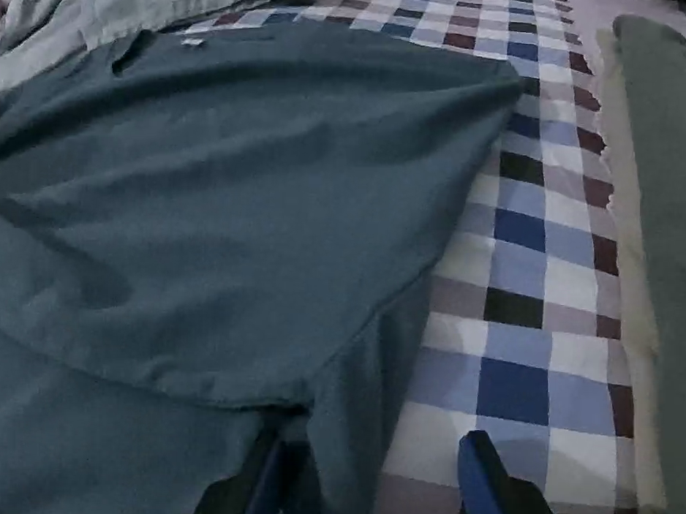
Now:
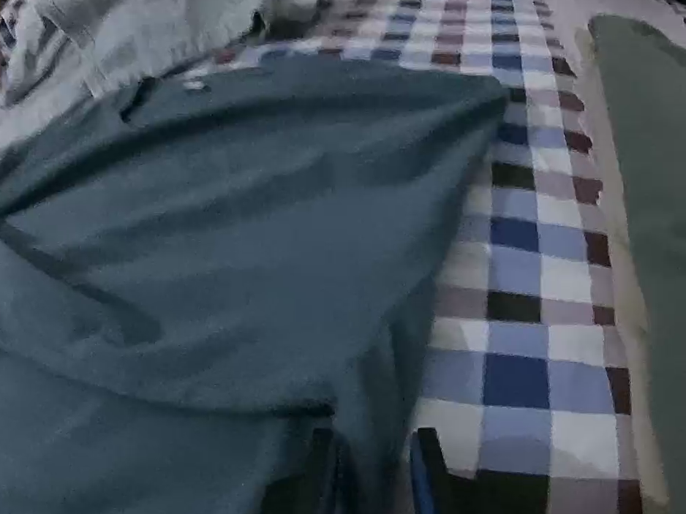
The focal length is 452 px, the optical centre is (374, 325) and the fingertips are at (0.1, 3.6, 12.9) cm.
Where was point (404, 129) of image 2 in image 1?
[410, 106]
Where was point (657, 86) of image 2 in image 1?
[681, 95]
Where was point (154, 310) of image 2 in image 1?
[124, 275]
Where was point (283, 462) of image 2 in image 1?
[244, 460]
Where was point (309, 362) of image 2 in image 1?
[288, 350]
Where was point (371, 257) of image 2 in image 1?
[365, 239]
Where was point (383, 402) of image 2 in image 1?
[366, 403]
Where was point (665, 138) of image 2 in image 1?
out of view
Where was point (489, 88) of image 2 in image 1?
[503, 73]
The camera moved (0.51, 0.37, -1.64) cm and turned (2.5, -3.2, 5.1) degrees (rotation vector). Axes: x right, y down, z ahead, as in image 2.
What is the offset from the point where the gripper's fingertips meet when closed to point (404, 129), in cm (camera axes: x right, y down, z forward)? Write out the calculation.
In image 1: (410, 106)
Lens distortion: large, but it has little effect on this depth
With the camera's turn undone = (410, 106) rotated by (-2.5, 3.2, -5.1) degrees = (416, 125)
Shift in x = 416 - 404 = 12 px
Pixels from centre = 416 - 374 = 42 px
Depth = (focal length * move right - pixels from centre * move ahead) / shift = (452 * 0.51 - 42 * (-1.64)) / 12 = (230.52 - (-68.88)) / 12 = 299.4 / 12 = 24.9 cm
Right of the camera: about 1.7 cm
Down from the camera: about -11.7 cm
From the fingertips = (right, down, depth) - fingertips = (1.7, -11.7, 24.9) - (0.1, 3.6, 12.9) = (1.6, -15.3, 12.0) cm
Is that point where the fingertips would close? no
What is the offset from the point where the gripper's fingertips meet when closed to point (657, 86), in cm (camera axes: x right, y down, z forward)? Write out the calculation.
In image 1: (681, 95)
Lens distortion: too large to triangulate
Depth by eye: about 18.4 cm
Right of the camera: about 15.3 cm
Down from the camera: about -13.0 cm
From the fingertips = (right, down, depth) - fingertips = (15.3, -13.0, 18.4) - (0.1, 3.6, 12.9) = (15.2, -16.6, 5.5) cm
Is that point where the fingertips would close? no
